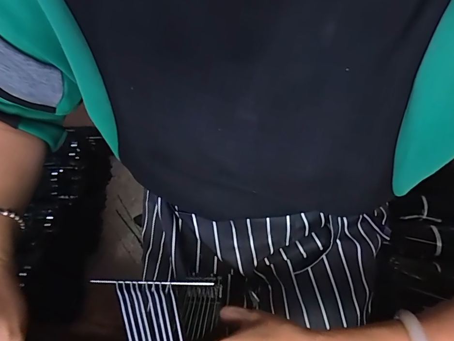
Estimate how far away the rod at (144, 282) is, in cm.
26.0
